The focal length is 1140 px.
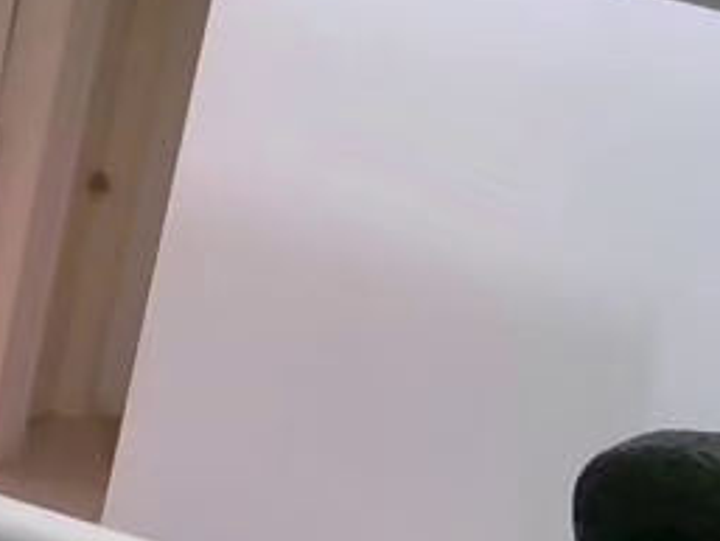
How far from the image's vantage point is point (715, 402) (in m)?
0.611

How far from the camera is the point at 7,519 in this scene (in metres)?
0.509

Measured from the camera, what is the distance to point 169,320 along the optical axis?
0.618m

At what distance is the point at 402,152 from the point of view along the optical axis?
2.061 ft

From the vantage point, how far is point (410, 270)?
2.047 ft

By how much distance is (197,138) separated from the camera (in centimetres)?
62.6

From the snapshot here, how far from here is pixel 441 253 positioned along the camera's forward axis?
623mm
